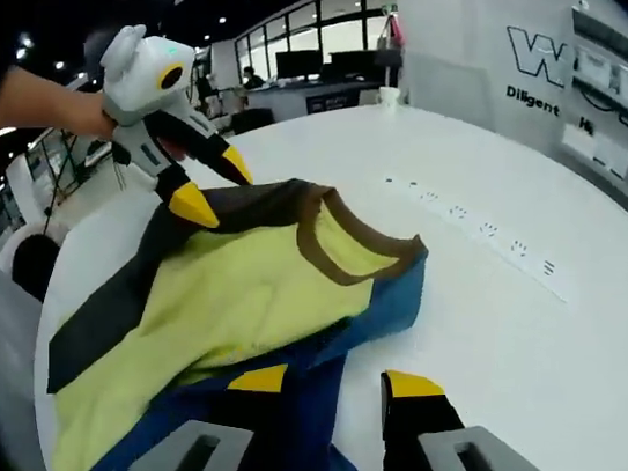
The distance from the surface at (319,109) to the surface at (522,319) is 2185 mm.
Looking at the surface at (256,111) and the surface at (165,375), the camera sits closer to the surface at (165,375).
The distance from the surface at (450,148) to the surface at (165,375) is 547 mm.
